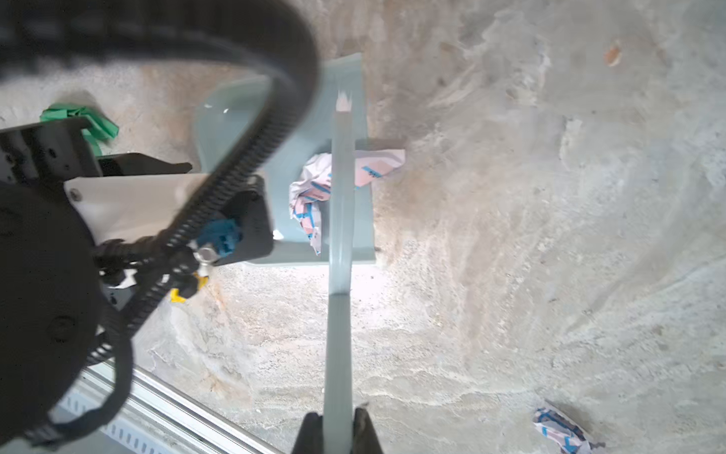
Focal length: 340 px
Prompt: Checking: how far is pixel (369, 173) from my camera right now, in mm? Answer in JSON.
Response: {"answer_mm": 240}

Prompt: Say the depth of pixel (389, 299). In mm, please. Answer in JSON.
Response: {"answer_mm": 268}

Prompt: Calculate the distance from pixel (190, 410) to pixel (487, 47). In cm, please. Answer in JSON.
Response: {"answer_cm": 40.9}

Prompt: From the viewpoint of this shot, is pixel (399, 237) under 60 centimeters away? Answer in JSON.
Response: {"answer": true}

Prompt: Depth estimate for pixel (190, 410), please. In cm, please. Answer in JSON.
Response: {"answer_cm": 34.7}

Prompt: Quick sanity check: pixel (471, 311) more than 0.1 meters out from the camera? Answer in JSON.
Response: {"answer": true}

